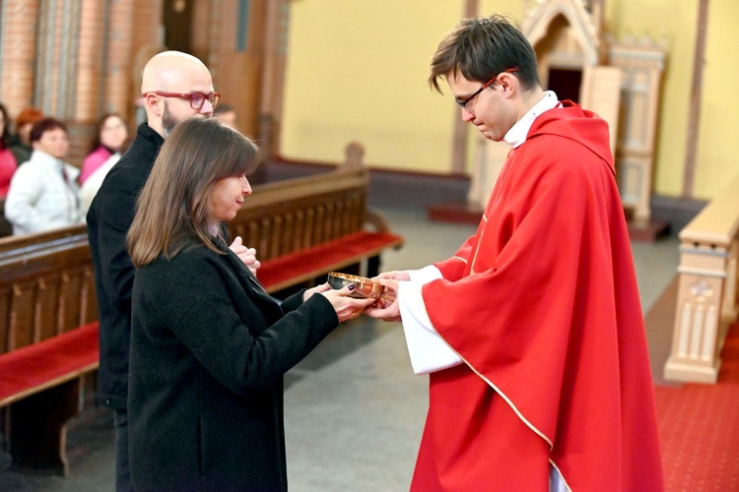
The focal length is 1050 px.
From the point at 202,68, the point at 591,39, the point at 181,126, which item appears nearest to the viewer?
the point at 181,126

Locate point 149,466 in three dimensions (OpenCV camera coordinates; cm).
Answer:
(-46, 46, 219)

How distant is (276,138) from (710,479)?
35.0ft

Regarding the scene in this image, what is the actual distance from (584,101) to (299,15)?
14.4ft

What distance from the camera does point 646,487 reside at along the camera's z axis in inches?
96.7

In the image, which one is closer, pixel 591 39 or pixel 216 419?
pixel 216 419

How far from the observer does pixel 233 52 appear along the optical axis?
13305 mm

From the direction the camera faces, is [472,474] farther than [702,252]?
No

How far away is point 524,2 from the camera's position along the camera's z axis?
12805 millimetres

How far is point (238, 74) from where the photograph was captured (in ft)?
44.1

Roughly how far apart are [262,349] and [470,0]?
1195 centimetres

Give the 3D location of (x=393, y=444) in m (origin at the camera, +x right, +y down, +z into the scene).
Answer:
(0.11, 0.91, 4.82)

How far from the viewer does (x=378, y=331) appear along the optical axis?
7.05 meters

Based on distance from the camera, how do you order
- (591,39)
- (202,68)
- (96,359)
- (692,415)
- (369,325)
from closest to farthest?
(202,68) < (96,359) < (692,415) < (369,325) < (591,39)

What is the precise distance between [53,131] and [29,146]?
154 centimetres

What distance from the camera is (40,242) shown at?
14.6ft

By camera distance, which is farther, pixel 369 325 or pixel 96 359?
pixel 369 325

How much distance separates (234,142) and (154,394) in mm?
548

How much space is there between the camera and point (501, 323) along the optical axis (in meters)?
2.24

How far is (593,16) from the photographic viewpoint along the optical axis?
40.2ft

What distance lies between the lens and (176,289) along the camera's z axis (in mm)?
2061

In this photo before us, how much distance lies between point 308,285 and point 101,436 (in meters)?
2.69

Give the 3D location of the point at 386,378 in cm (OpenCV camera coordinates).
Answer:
(10, 75, 593)
